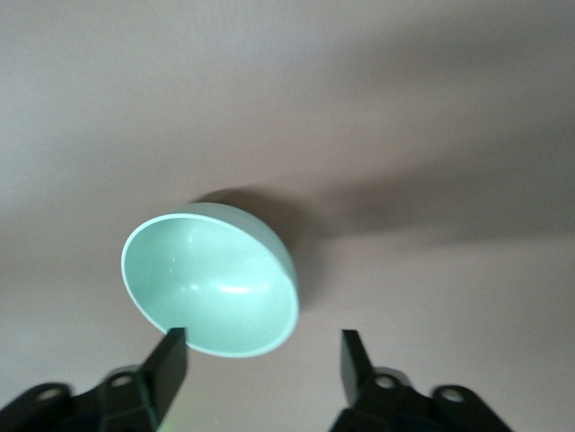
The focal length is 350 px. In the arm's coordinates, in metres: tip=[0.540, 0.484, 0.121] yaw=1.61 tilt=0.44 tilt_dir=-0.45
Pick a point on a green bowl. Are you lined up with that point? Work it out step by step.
Green bowl: pixel (211, 280)
Spot straight below the gripper: (307, 221)
Error right in the picture ≈ -0.078 m
Error up in the picture ≈ -0.057 m
Picture right, in the arm's axes = (cos(yaw), sin(yaw)) = (cos(1.61), sin(1.61)) = (-0.039, 0.999)
Picture up, in the arm's axes = (-sin(yaw), cos(yaw)) = (-0.999, -0.039)
Move = error right × picture right + error up × picture up = -0.078 × (-0.039, 0.999) + (-0.057) × (-0.999, -0.039) = (0.060, -0.076) m
Goal = tip + move = (0.540, 0.484) + (0.060, -0.076) = (0.600, 0.408) m
Length of the move = √(0.060² + (-0.076)²) = 0.097 m
Lined up (within 0.02 m)? 0.097 ≥ 0.02, so no
